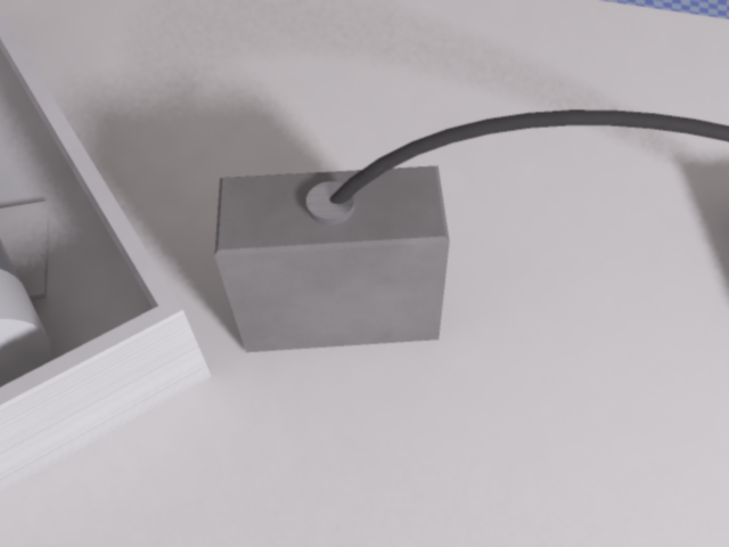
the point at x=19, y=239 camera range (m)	0.502
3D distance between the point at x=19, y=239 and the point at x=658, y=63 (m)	0.490
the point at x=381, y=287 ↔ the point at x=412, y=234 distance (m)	0.043
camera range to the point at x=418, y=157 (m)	0.545
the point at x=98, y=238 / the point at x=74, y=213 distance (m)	0.030
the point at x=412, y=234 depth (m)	0.377
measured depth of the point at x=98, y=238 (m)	0.507
